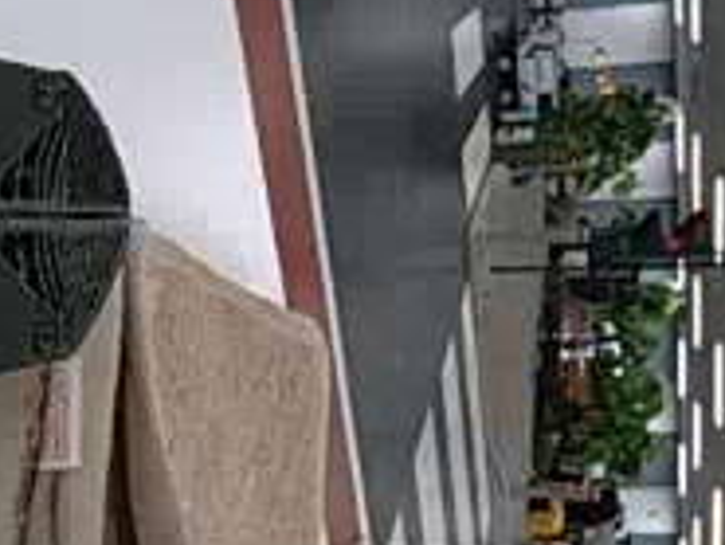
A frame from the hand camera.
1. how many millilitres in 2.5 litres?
2500 millilitres
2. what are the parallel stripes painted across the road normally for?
marking where pedestrians cross
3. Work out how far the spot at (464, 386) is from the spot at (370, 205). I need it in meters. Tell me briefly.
I get 2.52 m.
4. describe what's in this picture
A black ribbed gripper is next to beige fabric with a small tag, with a white surface and a sideways view of a street with trees beside it.
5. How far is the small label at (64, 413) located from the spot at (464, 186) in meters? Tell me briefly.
I'd say 6.50 m.
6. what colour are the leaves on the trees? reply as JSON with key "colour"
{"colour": "green"}
